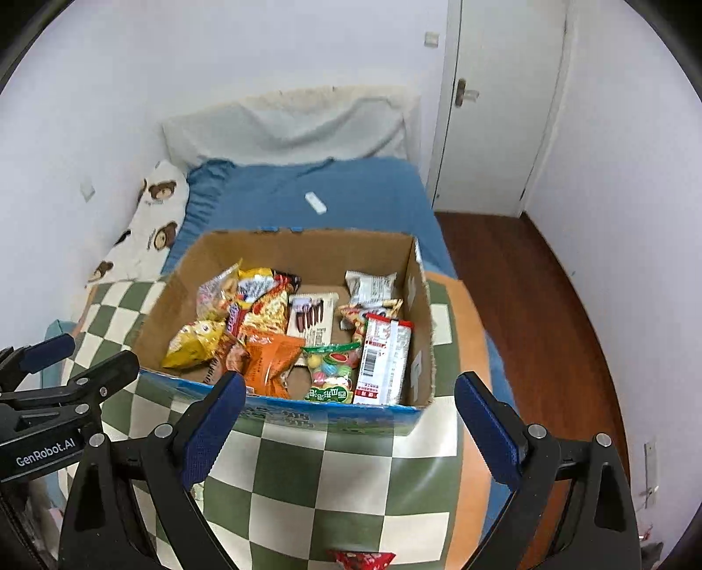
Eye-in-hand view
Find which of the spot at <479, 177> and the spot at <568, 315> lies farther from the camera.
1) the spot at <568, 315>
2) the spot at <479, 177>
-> 2
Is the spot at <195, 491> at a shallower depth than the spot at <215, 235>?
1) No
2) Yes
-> 2
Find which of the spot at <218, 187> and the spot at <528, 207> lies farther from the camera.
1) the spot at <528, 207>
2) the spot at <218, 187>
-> 1
